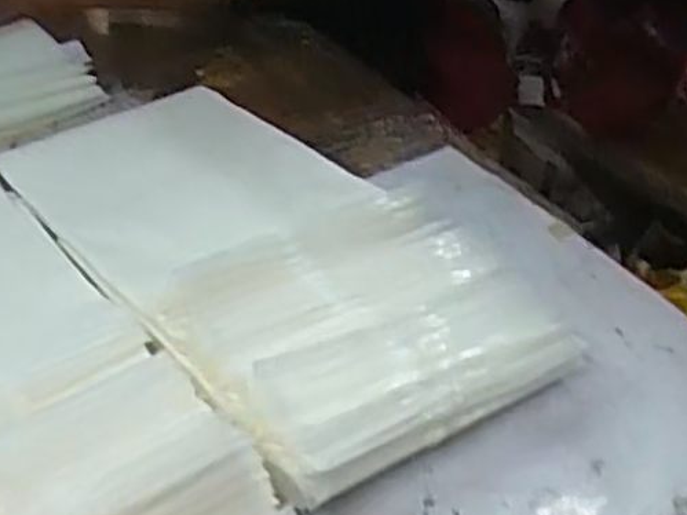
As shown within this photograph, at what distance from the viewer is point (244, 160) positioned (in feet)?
3.14

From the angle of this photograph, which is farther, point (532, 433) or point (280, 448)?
point (532, 433)

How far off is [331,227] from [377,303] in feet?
0.36

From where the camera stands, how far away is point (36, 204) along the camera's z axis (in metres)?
0.91

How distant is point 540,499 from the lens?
0.65 metres

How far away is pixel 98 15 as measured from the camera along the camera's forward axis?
139.9 centimetres

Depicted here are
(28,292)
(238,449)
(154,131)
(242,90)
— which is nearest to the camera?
(238,449)

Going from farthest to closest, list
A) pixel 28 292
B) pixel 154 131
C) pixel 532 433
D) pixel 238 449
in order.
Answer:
pixel 154 131, pixel 28 292, pixel 532 433, pixel 238 449

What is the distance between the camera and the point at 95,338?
71.7 cm

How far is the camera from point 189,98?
1.09 meters

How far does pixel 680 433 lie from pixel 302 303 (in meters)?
0.29

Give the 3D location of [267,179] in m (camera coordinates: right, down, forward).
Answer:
(-0.074, -0.075, 0.909)

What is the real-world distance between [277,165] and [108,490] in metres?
0.46

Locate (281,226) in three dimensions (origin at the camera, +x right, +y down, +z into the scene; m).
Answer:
(-0.052, -0.026, 0.785)

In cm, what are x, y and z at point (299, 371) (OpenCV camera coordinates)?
(-3.0, 7.7, 63.4)

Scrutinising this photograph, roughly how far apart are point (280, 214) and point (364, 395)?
240 mm

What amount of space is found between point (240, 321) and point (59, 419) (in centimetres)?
14.7

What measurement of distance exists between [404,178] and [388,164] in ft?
0.20

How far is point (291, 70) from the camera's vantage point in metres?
1.14

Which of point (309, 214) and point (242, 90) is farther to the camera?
point (242, 90)

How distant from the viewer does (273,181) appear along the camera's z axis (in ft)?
2.97

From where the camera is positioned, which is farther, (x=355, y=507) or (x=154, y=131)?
(x=154, y=131)

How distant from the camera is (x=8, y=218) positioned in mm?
905
